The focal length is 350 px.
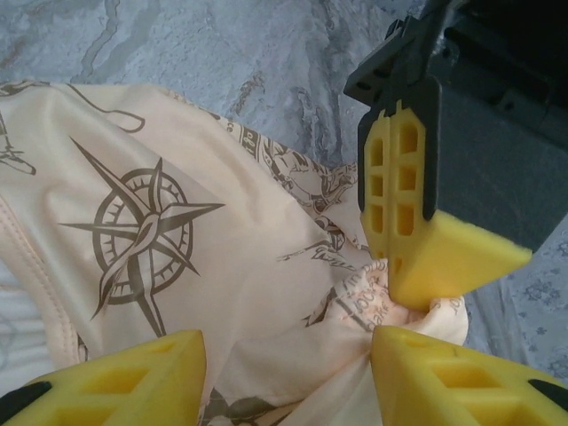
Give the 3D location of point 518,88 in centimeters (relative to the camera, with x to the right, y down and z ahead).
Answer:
(7.0, -3.7, 10.2)

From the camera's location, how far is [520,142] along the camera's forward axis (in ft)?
0.309

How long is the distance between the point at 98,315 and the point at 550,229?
0.597ft

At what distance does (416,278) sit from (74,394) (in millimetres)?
90

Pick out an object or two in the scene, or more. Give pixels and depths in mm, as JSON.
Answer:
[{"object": "cloth", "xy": [178, 231], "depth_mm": 180}]

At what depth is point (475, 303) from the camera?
0.472 m

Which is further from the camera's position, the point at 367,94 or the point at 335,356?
the point at 367,94

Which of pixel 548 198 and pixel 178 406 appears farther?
pixel 548 198

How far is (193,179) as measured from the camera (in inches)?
8.01

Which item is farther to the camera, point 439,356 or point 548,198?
point 548,198

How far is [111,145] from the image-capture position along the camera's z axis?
18.2 centimetres

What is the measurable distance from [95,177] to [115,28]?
0.474 feet

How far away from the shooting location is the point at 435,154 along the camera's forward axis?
0.091m

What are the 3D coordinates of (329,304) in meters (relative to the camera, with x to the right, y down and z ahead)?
(0.014, 0.029, 0.111)

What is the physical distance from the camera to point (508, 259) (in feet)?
0.316

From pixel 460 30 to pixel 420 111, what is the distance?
0.023 m

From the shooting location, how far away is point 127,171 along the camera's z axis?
0.181m

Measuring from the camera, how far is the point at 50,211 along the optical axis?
16.4 centimetres
